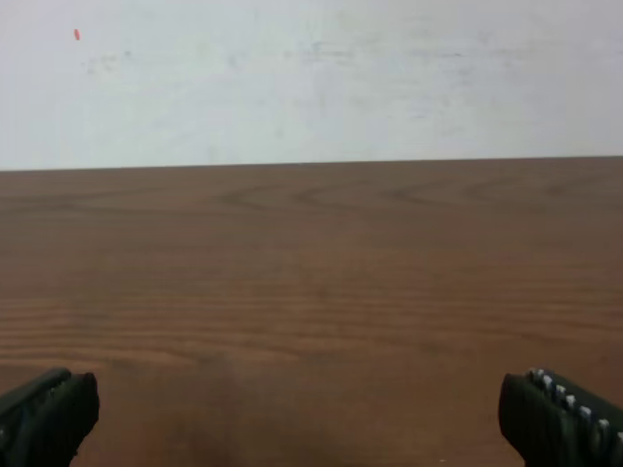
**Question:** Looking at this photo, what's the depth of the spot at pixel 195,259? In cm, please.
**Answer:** Approximately 42.3 cm

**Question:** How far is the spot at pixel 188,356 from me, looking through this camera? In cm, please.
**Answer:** Approximately 31.9 cm

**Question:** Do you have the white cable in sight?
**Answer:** No

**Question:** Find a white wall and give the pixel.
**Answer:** 299,68

